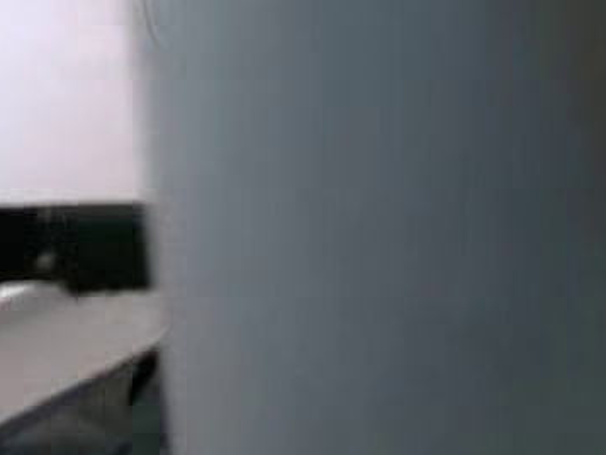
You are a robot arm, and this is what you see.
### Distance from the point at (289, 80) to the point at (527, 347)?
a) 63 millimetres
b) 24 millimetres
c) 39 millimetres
b

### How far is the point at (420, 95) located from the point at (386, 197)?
7 millimetres

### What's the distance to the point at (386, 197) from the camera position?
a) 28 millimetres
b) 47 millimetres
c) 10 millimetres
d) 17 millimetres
b

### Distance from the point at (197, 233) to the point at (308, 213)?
9 millimetres

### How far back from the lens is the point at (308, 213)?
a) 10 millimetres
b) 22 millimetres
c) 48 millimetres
c

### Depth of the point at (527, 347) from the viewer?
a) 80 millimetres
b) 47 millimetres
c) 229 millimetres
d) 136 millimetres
b

